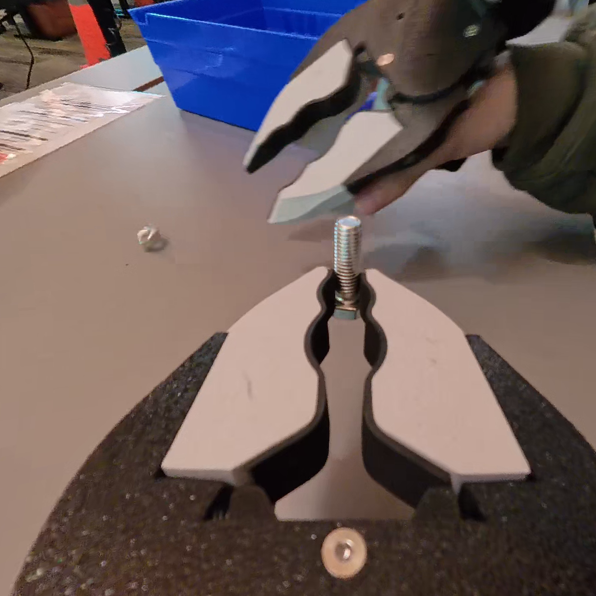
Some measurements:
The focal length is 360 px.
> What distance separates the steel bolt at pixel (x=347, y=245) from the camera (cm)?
11.6 cm.
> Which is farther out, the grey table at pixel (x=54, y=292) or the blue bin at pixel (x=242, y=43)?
The blue bin.
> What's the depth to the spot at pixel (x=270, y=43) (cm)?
33.2 cm.
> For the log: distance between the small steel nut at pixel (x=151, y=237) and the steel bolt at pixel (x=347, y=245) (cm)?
22.7 cm.
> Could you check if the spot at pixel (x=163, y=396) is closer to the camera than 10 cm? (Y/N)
Y.
